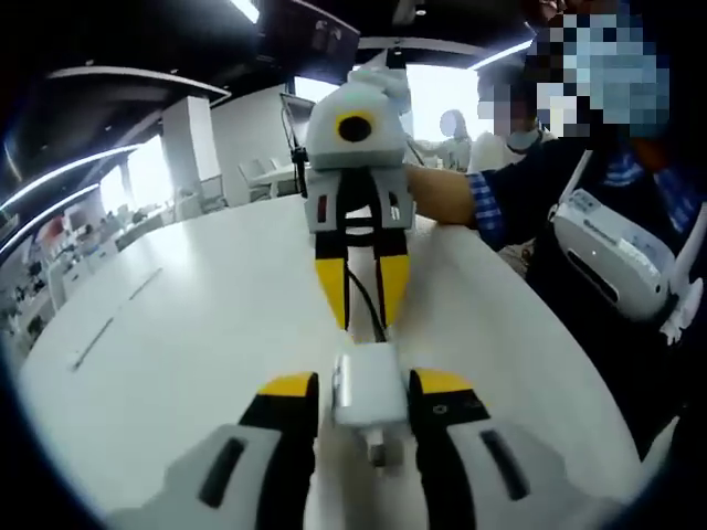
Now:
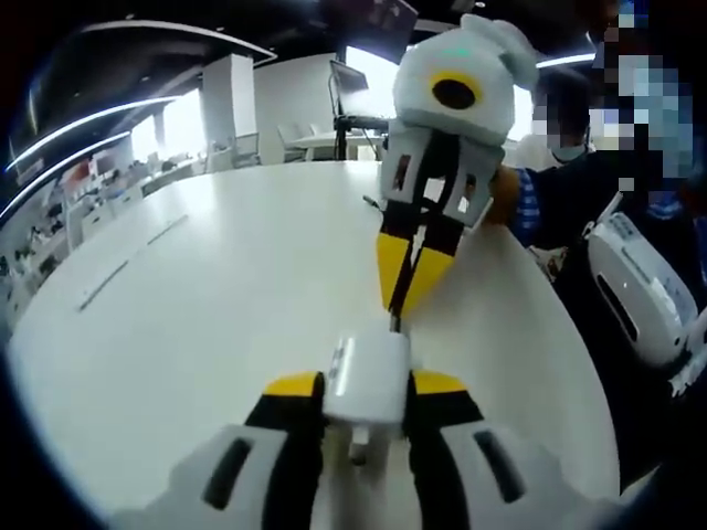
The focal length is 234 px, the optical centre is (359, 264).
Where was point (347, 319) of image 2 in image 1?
[324, 338]
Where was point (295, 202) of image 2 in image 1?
[264, 238]
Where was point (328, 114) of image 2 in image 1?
[285, 147]
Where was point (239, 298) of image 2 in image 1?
[223, 335]
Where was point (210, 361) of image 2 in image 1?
[205, 395]
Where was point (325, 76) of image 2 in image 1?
[277, 109]
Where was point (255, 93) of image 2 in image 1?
[214, 134]
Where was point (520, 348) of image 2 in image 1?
[497, 333]
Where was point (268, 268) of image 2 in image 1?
[247, 304]
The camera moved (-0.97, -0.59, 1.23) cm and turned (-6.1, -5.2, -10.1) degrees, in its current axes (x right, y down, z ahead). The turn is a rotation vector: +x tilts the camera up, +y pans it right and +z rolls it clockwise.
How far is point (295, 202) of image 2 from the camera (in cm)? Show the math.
Same point in image 1: (264, 238)
Lens distortion: small
Without the rotation = (264, 238) rotated by (6.1, 5.2, 10.1) degrees = (294, 199)
Parallax in y = 199 − 202 = -3 px, too small to triangulate
Depth ≈ 37.1 cm
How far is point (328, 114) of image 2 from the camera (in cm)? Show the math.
Same point in image 1: (285, 147)
Lens distortion: too large to triangulate
Depth ≈ 374.3 cm
